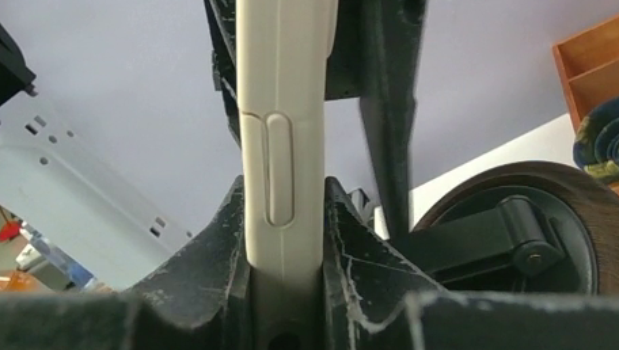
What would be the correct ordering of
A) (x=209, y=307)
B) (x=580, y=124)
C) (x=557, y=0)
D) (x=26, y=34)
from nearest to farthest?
(x=209, y=307) → (x=580, y=124) → (x=557, y=0) → (x=26, y=34)

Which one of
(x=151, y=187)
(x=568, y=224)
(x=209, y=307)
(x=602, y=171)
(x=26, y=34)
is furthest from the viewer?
(x=151, y=187)

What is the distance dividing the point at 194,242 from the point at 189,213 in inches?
28.00

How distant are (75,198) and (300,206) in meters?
0.322

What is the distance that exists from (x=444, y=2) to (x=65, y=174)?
0.426 m

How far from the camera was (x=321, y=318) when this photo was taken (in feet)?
0.325

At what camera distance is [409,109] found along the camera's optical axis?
0.625 feet

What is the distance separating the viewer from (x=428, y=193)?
649 millimetres

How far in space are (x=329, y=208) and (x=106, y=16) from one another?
621mm

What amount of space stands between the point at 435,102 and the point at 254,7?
2.038 feet

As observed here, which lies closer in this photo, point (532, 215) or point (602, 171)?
point (532, 215)

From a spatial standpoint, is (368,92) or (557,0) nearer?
(368,92)

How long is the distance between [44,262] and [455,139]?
2.139 feet

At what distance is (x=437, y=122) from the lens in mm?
691

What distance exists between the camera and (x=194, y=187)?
0.772 metres

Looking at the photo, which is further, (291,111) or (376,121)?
(376,121)

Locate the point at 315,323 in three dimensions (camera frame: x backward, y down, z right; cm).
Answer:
(-9.9, 2.4, 0.1)

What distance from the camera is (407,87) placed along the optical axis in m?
0.189

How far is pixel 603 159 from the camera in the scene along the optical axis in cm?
44.8

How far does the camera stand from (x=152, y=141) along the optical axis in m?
0.741

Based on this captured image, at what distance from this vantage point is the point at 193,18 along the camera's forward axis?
64.7 centimetres

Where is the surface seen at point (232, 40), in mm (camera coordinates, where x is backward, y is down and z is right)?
(-183, -43, -24)

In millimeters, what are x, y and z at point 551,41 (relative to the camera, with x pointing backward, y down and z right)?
(-625, -144, 261)
